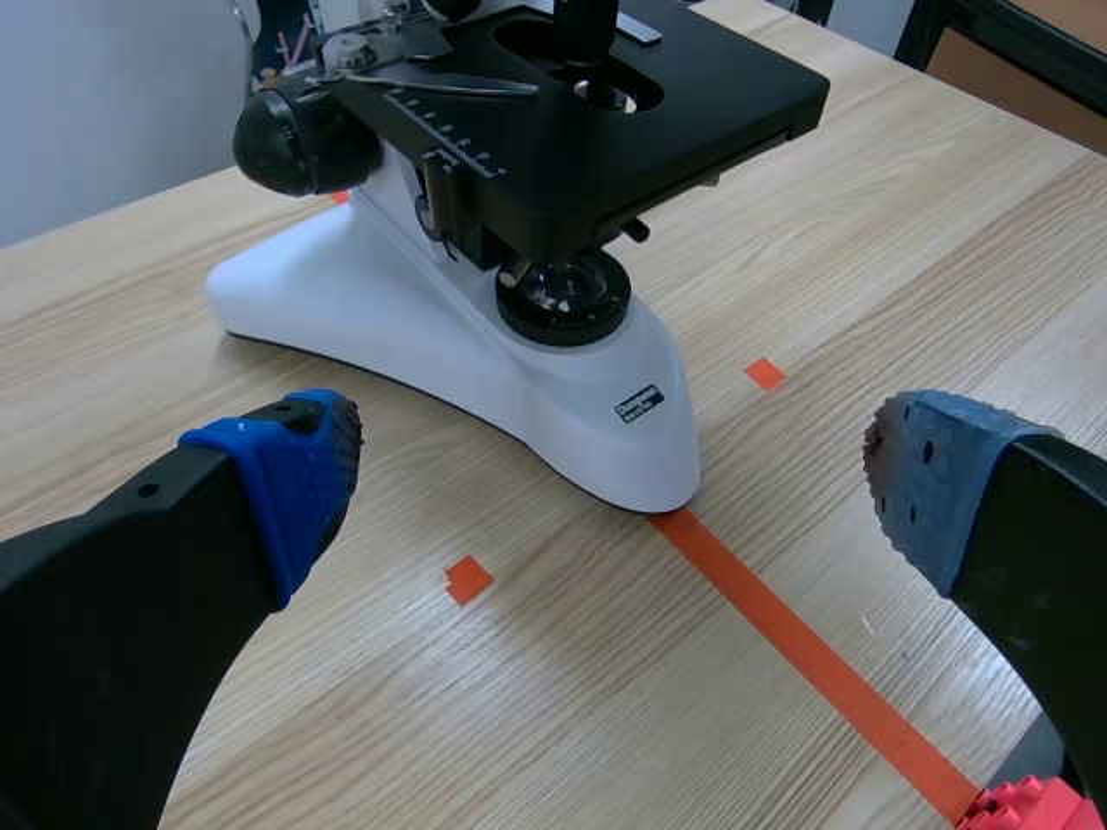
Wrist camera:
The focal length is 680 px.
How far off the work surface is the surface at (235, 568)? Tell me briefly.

Measured up from the work surface, the surface at (235, 568) is at 21.5 cm.

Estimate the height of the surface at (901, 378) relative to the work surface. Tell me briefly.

The surface at (901, 378) is 0.0 cm above the work surface.

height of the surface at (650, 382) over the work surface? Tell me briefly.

Measured up from the work surface, the surface at (650, 382) is at 5.8 cm.

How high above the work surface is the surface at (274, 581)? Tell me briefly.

Measured up from the work surface, the surface at (274, 581) is at 20.6 cm.

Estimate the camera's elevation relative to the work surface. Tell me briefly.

The lens's height over the work surface is 29.9 cm.

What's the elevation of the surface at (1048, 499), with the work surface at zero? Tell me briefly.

The surface at (1048, 499) is 23.2 cm above the work surface.

